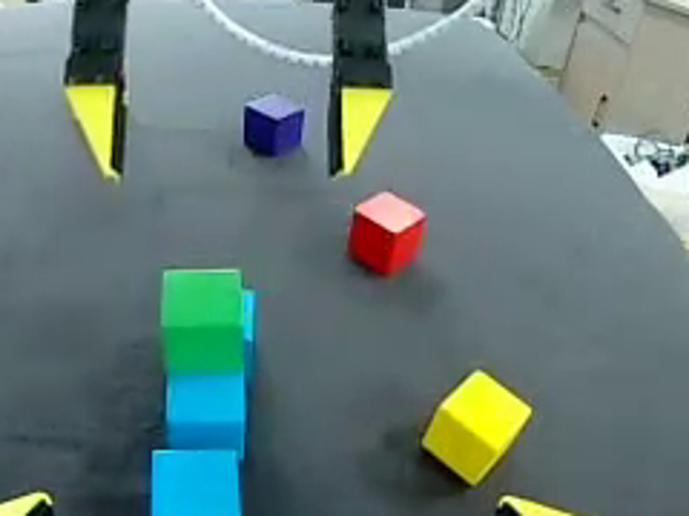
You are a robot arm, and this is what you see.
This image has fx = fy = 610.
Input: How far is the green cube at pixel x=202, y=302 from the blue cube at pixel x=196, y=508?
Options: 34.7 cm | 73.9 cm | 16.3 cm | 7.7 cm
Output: 7.7 cm
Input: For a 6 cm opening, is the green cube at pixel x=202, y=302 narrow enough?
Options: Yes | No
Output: Yes
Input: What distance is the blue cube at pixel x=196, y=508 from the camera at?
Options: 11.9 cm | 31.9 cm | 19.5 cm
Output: 19.5 cm
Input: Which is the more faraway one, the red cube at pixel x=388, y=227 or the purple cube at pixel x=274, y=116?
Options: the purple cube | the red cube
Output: the purple cube
